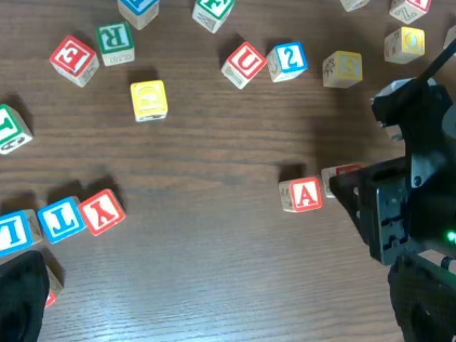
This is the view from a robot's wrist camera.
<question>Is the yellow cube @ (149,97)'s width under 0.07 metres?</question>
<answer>Yep</answer>
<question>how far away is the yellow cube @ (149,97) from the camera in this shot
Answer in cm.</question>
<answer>It's 32.1 centimetres away.</answer>
